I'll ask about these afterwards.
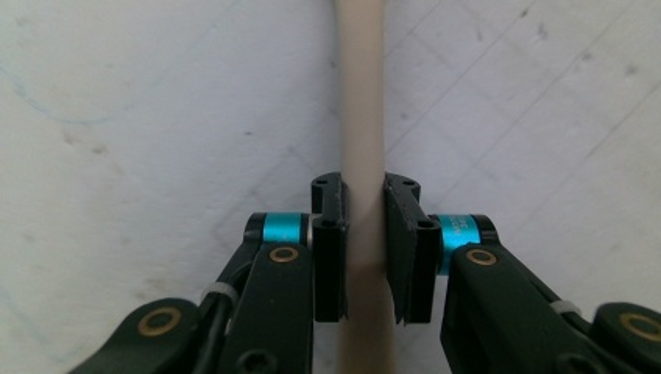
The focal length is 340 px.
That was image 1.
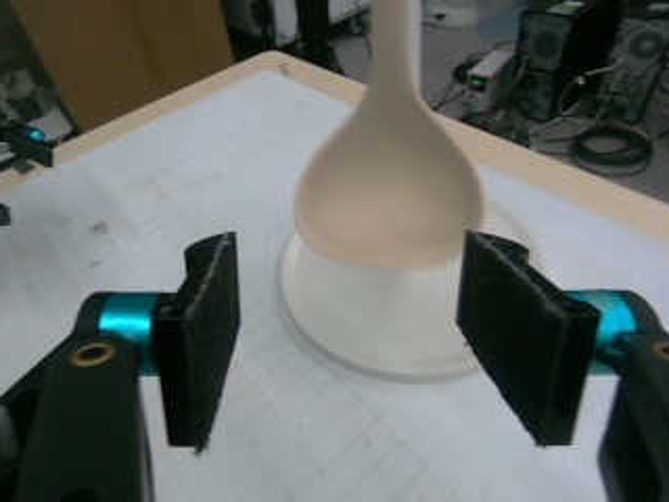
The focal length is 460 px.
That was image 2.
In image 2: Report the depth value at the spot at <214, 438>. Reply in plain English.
Its depth is about 29.4 centimeters.
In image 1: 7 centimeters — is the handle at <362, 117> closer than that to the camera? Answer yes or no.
no
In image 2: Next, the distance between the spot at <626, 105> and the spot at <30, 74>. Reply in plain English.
Looks like 257.1 centimeters.
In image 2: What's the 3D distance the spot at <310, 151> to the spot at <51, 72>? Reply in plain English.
I get 167.5 centimeters.
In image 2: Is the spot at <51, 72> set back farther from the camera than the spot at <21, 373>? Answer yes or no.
yes
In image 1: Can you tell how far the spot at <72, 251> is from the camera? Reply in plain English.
Close to 12.2 centimeters.
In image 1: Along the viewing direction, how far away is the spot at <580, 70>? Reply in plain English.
Maybe 11.4 centimeters.
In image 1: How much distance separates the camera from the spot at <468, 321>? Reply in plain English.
It's 6.4 centimeters away.
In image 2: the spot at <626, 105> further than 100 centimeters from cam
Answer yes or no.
yes
